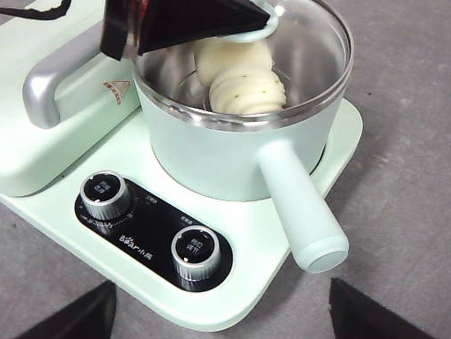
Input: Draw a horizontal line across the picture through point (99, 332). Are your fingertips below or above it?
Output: above
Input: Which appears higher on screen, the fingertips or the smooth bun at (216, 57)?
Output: the smooth bun at (216, 57)
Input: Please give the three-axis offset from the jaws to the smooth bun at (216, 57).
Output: left 0.4 cm, then up 6.1 cm, then forward 22.4 cm
